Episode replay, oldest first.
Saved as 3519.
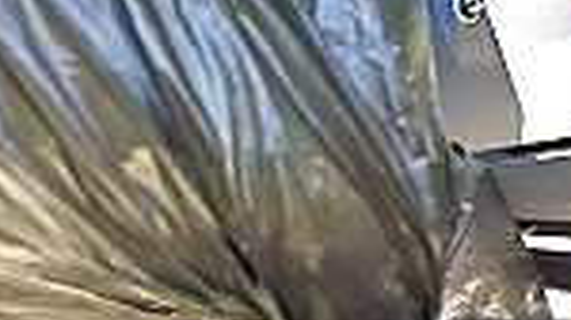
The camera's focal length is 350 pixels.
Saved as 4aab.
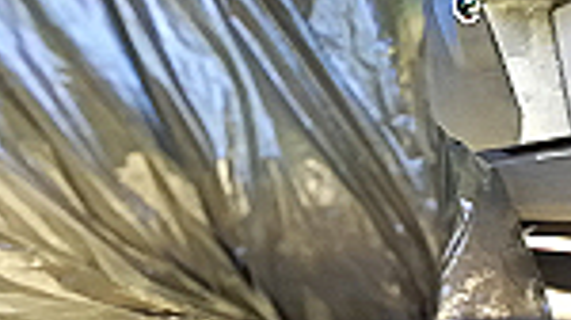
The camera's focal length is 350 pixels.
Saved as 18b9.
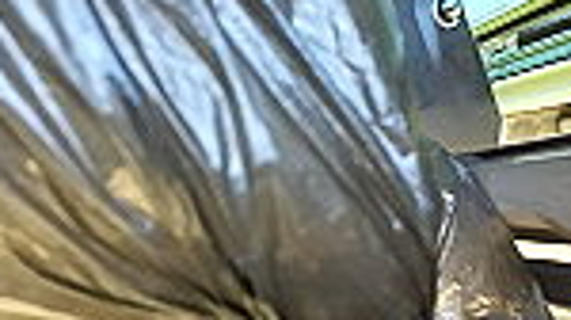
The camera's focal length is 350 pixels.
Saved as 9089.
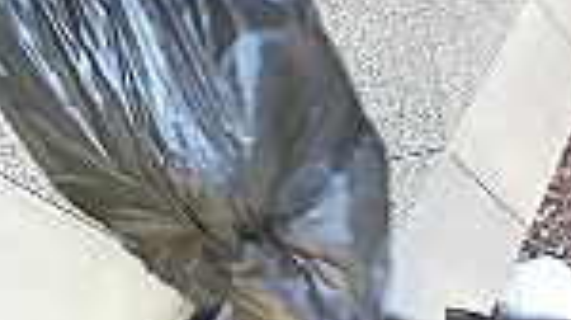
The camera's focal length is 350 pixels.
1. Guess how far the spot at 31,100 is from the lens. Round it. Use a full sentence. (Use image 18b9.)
The distance between the lens and the spot at 31,100 is 0.09 m.
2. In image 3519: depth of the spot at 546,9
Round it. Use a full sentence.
In camera coordinates, the spot at 546,9 has a depth of 1.05 m.
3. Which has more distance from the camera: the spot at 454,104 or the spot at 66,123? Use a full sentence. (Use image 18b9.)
Of the spot at 66,123 and the spot at 454,104, the more distant from the viewpoint is the spot at 454,104.
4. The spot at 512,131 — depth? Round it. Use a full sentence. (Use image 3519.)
The distance between the lens and the spot at 512,131 is 0.55 m.
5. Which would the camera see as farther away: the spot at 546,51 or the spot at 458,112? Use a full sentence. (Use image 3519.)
Given the spot at 546,51 and the spot at 458,112, the farther one from the lens is the spot at 546,51.
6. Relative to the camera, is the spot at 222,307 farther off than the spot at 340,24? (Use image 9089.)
No
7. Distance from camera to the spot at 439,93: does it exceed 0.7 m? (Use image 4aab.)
No
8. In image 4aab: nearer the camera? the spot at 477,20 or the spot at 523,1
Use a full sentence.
Of the spot at 477,20 and the spot at 523,1, the camera is closer to the spot at 477,20.
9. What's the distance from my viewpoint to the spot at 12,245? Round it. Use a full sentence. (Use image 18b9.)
Along the camera's viewing axis, the spot at 12,245 is 0.10 m out.
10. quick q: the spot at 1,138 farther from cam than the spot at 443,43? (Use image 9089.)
No
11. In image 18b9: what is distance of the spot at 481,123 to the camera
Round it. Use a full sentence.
Seen from the camera, the spot at 481,123 lies at a depth of 0.58 m.
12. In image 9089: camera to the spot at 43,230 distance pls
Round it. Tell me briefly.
The depth of the spot at 43,230 is 0.70 m.
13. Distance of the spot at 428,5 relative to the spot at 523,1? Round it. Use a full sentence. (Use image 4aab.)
The distance of the spot at 523,1 from the spot at 428,5 is about 0.60 m.
